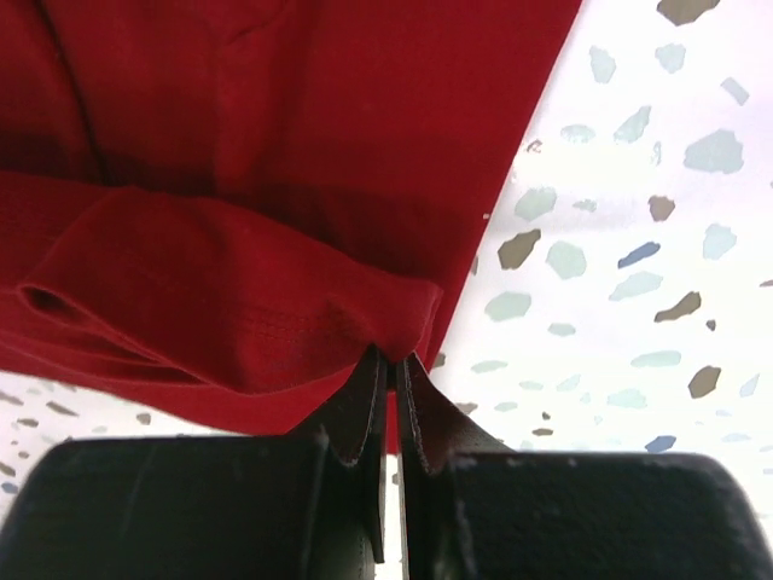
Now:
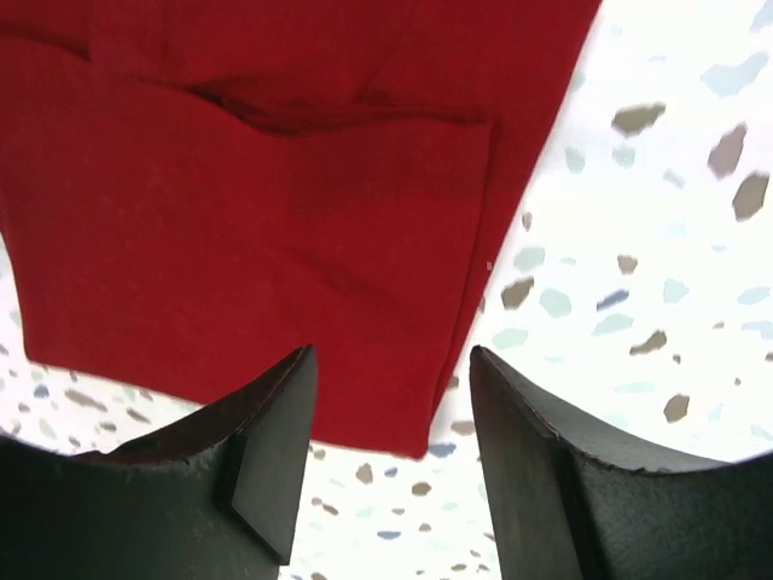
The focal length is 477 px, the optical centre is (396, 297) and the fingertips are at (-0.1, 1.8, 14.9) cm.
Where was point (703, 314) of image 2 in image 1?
[749, 271]
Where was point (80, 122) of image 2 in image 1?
out of view
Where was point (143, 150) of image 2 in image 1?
out of view
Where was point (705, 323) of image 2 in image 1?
[751, 281]
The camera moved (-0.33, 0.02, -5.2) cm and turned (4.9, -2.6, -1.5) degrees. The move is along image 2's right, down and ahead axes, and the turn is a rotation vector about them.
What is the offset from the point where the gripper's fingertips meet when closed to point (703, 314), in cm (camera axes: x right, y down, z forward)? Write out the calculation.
In image 1: (749, 271)
Lens distortion: small
Without the rotation = (749, 271) rotated by (-4.9, 2.6, 1.5) degrees = (784, 321)
Parallax in x = 784 - 703 = 81 px
Pixels from centre = 784 - 396 = 388 px
Depth = (focal length × move right - pixels from centre × move ahead) / parallax = (477 × (-0.33) - 388 × (-5.2)) / 81 = (-157.41 - (-2017.6)) / 81 = 1860.19 / 81 = 23.0 cm
Right of the camera ≈ 15.0 cm
Down from the camera ≈ 0.8 cm
From the fingertips = (right, down, depth) - fingertips = (15.0, 0.8, 23.0) - (-0.1, 1.8, 14.9) = (15.1, -1.0, 8.1) cm
If I closed now, would that point be between the fingertips? no
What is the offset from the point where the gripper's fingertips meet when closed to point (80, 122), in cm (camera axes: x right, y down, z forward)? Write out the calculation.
In image 1: out of view, so can't triangulate
Depth ≈ 21.9 cm
Right of the camera ≈ -14.7 cm
Down from the camera ≈ -8.2 cm
From the fingertips = (right, down, depth) - fingertips = (-14.7, -8.2, 21.9) - (-0.1, 1.8, 14.9) = (-14.6, -10.0, 7.0) cm
If I closed now, would that point be between the fingertips? no
